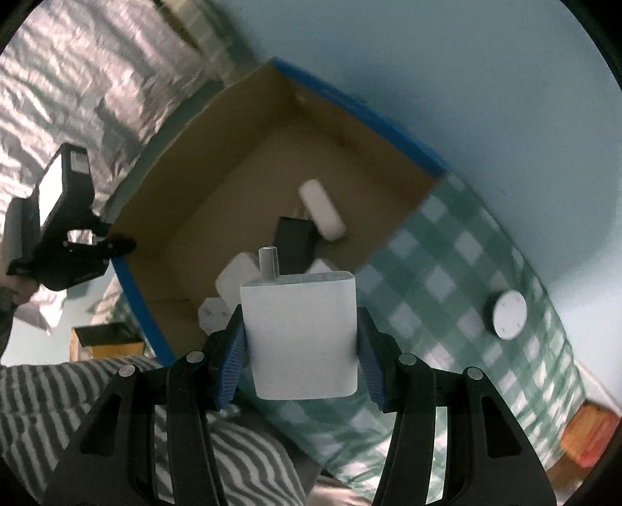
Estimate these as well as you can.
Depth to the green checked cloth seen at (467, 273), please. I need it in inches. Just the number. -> 9.4
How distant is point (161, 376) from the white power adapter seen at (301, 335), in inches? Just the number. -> 2.4
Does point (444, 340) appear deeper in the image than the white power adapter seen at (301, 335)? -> Yes
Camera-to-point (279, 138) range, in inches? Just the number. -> 12.2
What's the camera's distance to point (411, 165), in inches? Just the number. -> 7.5
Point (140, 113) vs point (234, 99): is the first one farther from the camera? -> Yes
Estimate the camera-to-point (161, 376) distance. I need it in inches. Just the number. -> 2.7
